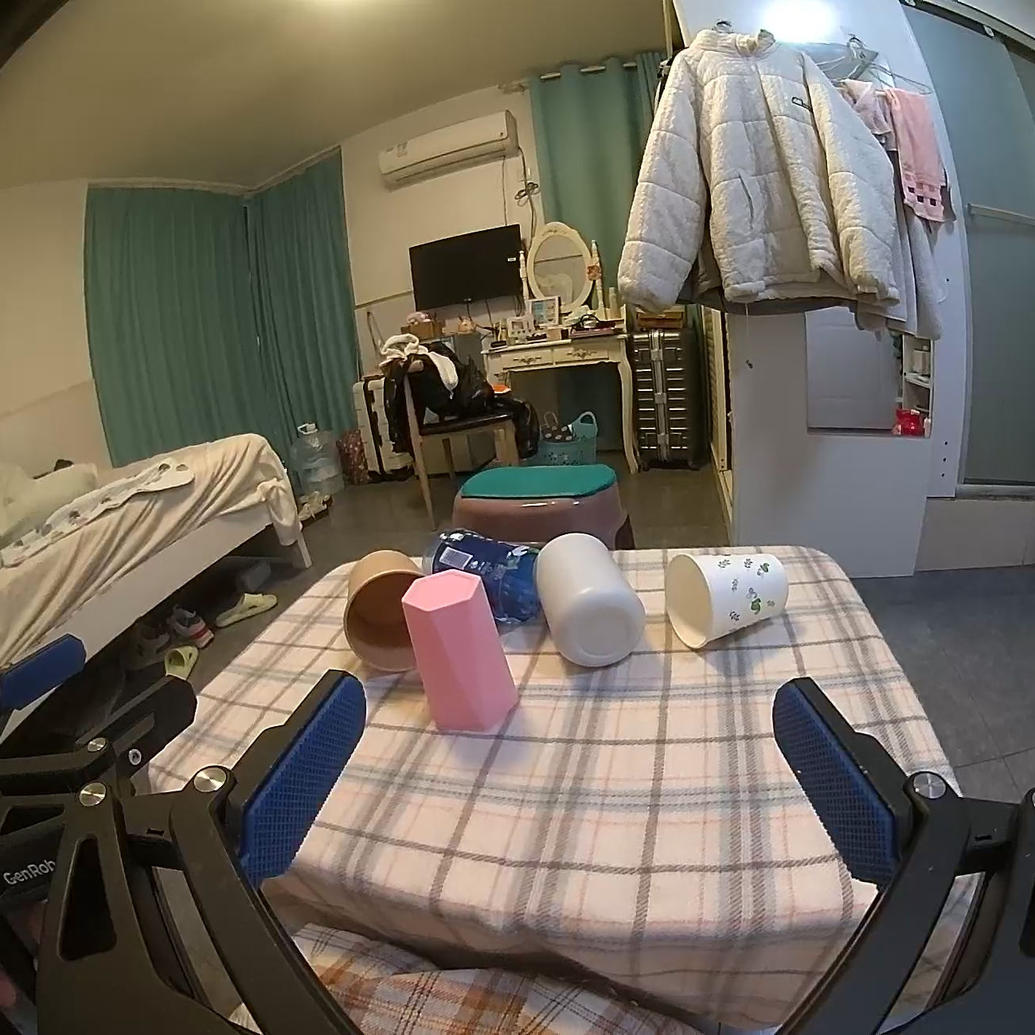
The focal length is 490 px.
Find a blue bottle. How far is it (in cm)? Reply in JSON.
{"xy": [507, 569], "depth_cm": 39.3}
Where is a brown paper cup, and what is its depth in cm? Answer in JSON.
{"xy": [374, 623], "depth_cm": 43.0}
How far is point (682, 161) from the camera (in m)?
0.818
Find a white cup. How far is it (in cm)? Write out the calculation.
Location: (715, 595)
Edges: (726, 554), (726, 633)
Size in the image = 633 - 554 = 79 px
Real size ≈ 5.8 cm
Distance = focal length * real size / size in the image = 490 * 5.8 / 79 = 36.0 cm
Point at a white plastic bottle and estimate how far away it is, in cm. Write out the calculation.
Location: (595, 616)
Edges: (545, 613), (629, 585)
Size in the image = sqrt((629 - 545)^2 + (613 - 585)^2) = 89 px
Real size ≈ 6.3 cm
Distance = focal length * real size / size in the image = 490 * 6.3 / 89 = 34.7 cm
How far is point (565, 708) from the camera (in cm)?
32.1
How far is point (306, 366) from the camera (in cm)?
318.1
